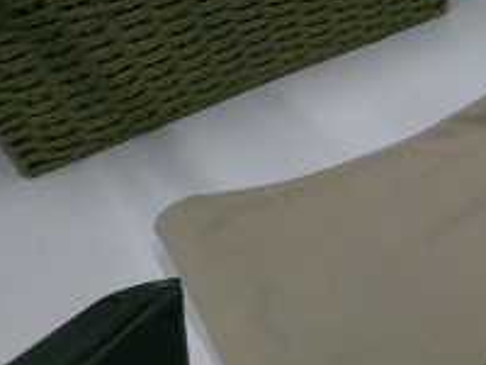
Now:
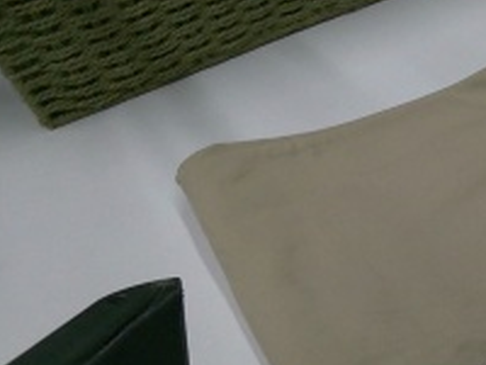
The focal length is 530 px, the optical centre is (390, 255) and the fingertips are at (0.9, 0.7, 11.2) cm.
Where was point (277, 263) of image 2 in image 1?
[252, 309]
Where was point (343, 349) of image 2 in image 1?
out of view
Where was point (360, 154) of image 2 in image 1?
[329, 202]
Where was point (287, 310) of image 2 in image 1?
[262, 353]
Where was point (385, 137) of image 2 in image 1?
[352, 185]
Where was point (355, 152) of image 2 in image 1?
[325, 200]
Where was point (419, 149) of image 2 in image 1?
[384, 197]
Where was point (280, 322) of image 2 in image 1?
out of view
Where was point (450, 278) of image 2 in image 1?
[413, 319]
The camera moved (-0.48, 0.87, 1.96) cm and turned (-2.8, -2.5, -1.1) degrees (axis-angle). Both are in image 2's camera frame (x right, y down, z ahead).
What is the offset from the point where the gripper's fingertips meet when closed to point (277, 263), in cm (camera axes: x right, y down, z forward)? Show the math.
Same point in image 1: (252, 309)
Lens distortion: small
With the camera's turn undone = (252, 309) rotated by (2.8, 2.5, 1.1) degrees = (276, 280)
Shift in y = 280 - 263 = 17 px
Pixels from centre = 280 - 255 = 25 px
Depth = (focal length · move down - pixels from centre · move ahead) / shift = (530 · 0.87 - 25 · 1.96) / 17 = (461.1 - 49) / 17 = 412.1 / 17 = 24.2 cm
Right of the camera = (x - centre x) · depth / focal length = (277 - 390) · 24.2 / 530 = -5.2 cm
Down from the camera = (y - centre y) · depth / focal length = (263 - 255) · 24.2 / 530 = 0.4 cm
From the fingertips = (right, down, depth) - fingertips = (-5.2, 0.4, 24.2) - (0.9, 0.7, 11.2) = (-6.1, -0.3, 13.0) cm
Is that point where the fingertips would close? no
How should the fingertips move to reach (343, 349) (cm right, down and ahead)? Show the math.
Same point in image 1: out of view, so can't triangulate
Depth ≈ 21.7 cm
Right of the camera = (x - centre x) · depth / focal length = (343 - 390) · 21.7 / 530 = -1.9 cm
Down from the camera = (y - centre y) · depth / focal length = (349 - 255) · 21.7 / 530 = 3.8 cm
From the fingertips = (right, down, depth) - fingertips = (-1.9, 3.8, 21.7) - (0.9, 0.7, 11.2) = (-2.8, 3.1, 10.5) cm
Is that point where the fingertips would close? no
